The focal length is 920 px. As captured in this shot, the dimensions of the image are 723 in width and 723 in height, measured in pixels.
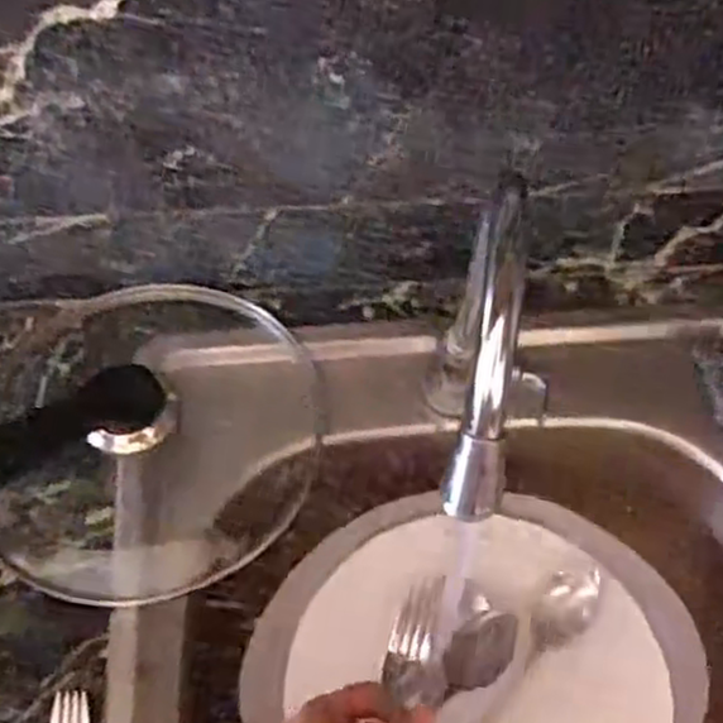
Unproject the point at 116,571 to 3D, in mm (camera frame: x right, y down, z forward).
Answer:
(-158, 137, 597)

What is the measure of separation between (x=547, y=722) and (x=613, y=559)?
0.393 ft

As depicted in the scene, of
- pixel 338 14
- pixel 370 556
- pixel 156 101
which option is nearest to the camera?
pixel 338 14

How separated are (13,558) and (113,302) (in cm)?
19.3

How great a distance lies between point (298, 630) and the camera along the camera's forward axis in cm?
61.4

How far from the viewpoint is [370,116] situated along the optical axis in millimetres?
573

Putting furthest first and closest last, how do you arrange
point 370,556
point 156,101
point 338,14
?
1. point 370,556
2. point 156,101
3. point 338,14

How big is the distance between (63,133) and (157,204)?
77 millimetres

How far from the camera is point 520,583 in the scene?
24.60 inches

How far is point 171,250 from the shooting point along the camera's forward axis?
664 mm

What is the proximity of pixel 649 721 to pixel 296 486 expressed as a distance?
278 mm

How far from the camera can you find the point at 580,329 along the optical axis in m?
0.723

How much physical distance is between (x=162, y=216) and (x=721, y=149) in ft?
1.253

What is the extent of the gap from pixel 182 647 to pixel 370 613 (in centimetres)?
12.8

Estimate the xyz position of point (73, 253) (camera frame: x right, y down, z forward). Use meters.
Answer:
(-0.204, -0.076, 0.671)

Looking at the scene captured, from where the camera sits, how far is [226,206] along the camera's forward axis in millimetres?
634

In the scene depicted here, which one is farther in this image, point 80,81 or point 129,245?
point 129,245

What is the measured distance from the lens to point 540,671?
0.602 m

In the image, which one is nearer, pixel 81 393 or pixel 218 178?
pixel 218 178

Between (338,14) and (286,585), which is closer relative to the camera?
(338,14)

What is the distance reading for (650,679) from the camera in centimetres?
59.2

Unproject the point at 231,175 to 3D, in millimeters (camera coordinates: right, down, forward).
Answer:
(-84, -120, 611)

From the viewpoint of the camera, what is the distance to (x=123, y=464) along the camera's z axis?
0.618m
